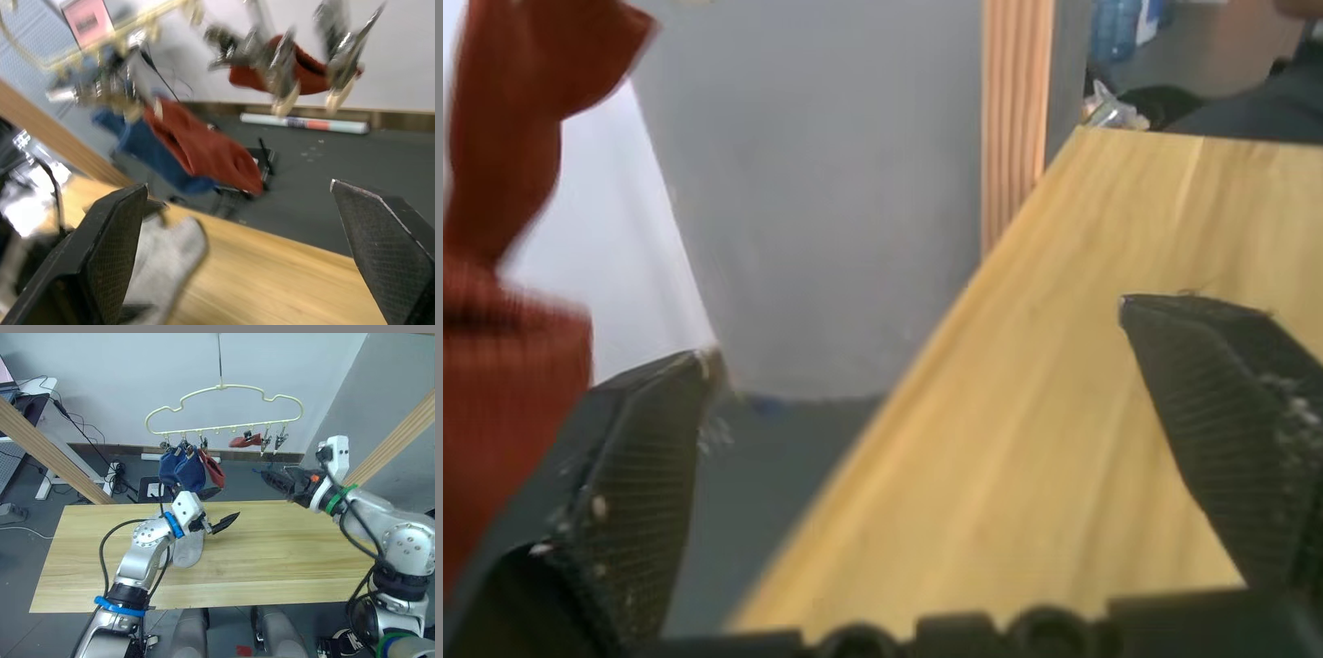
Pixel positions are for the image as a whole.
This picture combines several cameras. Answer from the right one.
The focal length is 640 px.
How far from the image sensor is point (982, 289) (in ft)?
1.281

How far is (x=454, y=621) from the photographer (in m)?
0.061

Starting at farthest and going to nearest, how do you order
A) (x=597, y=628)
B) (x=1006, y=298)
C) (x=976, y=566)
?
(x=1006, y=298), (x=976, y=566), (x=597, y=628)

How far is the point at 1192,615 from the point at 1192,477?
1.63 inches

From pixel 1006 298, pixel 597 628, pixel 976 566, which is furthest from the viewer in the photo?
pixel 1006 298

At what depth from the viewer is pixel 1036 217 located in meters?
0.452

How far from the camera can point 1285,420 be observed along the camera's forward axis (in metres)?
0.070

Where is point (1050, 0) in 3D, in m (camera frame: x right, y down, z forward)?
(0.104, -0.206, 0.399)

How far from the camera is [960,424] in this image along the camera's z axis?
0.304m

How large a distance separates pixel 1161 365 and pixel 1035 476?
19.2 cm

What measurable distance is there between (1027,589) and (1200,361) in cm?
17.9

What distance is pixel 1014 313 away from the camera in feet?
1.218

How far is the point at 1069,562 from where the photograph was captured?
0.810 feet

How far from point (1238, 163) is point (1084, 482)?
0.318 m

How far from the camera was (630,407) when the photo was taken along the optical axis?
78 mm

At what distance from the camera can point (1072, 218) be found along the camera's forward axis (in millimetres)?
445

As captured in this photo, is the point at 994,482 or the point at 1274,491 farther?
the point at 994,482

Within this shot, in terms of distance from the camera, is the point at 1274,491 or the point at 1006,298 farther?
the point at 1006,298

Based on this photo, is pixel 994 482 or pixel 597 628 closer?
pixel 597 628

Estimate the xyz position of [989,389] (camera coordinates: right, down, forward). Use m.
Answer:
(0.053, 0.030, 0.323)

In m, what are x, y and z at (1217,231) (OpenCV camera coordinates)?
(0.215, -0.063, 0.417)

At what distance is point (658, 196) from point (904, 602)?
0.945m

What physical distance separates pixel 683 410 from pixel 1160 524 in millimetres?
224
